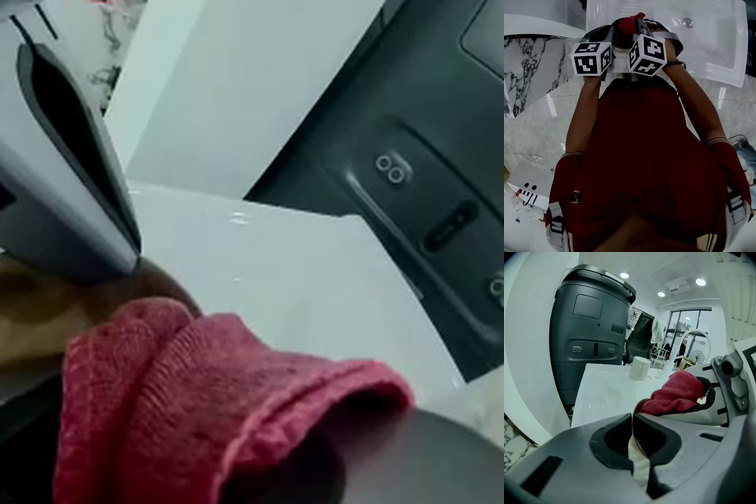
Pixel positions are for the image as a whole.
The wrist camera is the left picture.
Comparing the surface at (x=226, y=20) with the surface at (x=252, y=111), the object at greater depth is the surface at (x=252, y=111).
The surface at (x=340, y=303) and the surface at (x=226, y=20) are 32cm apart.
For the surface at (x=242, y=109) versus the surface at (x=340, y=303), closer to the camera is the surface at (x=340, y=303).
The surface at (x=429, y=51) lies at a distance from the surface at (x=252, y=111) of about 27cm.
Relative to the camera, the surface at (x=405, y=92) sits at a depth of 46cm.
